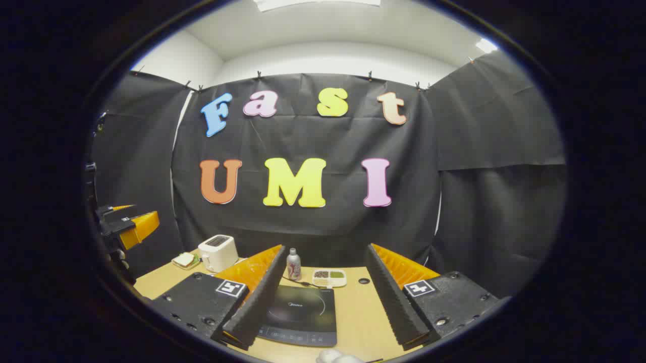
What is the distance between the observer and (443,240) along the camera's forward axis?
2.297 feet

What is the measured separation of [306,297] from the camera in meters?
0.458

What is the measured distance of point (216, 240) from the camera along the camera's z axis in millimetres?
663

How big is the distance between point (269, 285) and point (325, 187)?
827mm

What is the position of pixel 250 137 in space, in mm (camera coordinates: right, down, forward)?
(-473, -345, 924)

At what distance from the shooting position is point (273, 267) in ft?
0.334

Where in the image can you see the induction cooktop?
(298,315)

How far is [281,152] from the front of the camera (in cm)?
92.9

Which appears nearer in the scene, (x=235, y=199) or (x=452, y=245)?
(x=452, y=245)

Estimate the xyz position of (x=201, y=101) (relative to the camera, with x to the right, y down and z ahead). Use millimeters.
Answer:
(-1085, -838, 932)

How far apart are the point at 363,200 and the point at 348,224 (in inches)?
6.60

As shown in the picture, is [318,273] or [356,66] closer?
[318,273]

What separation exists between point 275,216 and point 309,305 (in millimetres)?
594

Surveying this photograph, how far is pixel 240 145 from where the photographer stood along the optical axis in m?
0.917

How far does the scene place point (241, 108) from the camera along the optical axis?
941mm

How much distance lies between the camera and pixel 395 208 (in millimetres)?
872

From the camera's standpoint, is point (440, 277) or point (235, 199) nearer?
point (440, 277)

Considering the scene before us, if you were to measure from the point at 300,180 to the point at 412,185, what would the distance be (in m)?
0.653
